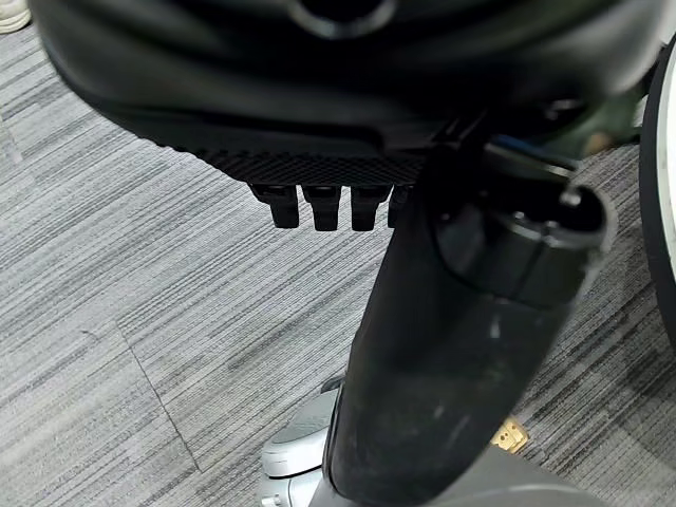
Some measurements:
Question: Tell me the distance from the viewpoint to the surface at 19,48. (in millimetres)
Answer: Approximately 767 mm.

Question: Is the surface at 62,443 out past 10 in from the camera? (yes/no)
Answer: yes

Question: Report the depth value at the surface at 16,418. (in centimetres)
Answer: It's about 55.4 cm away.

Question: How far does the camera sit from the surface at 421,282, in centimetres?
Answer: 5.2 cm from the camera.

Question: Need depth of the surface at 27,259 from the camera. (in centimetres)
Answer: 62.6 cm or so.

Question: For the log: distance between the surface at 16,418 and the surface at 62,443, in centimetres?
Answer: Close to 10.3 cm.

